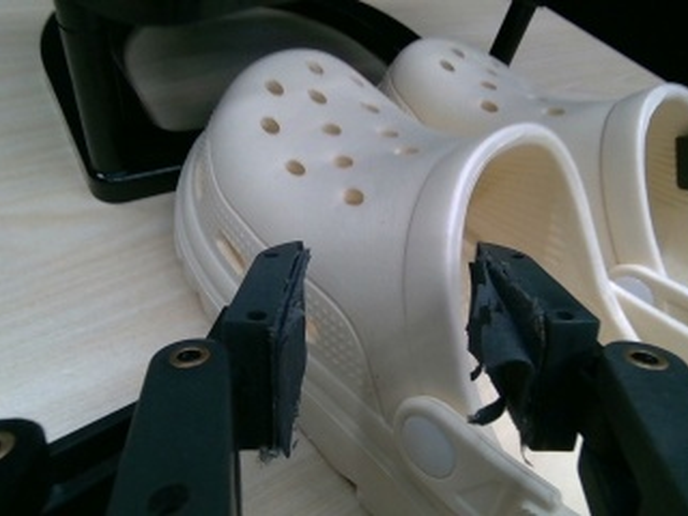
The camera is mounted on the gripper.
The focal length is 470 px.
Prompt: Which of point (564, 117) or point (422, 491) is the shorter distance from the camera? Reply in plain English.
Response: Out of point (564, 117) and point (422, 491), closest to the camera is point (422, 491).

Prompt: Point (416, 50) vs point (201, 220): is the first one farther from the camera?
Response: yes

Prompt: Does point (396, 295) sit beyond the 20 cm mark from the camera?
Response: no

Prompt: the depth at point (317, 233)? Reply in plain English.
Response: The z-distance from the camera to point (317, 233) is 14 cm.

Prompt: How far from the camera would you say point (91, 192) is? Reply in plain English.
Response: The estimated depth of point (91, 192) from the camera is 22 cm.

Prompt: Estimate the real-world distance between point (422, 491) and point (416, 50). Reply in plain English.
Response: The distance separating point (422, 491) and point (416, 50) is roughly 20 cm.

